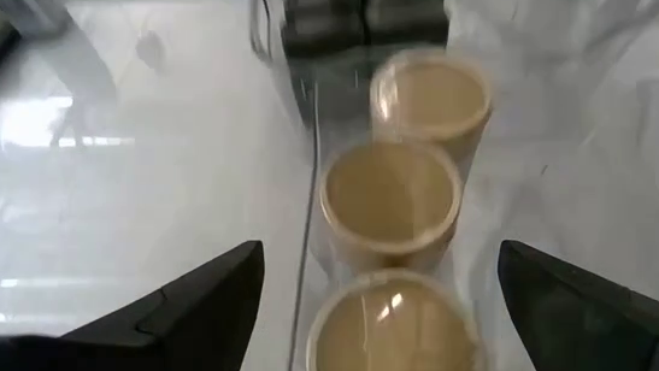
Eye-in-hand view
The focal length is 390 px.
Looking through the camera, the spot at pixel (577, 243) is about 25 cm away.
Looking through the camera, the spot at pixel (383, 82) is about 19 cm away.
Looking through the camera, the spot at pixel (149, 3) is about 48 cm away.
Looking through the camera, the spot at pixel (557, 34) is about 37 cm away.
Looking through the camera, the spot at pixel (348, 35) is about 28 cm away.
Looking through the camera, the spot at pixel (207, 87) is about 38 cm away.
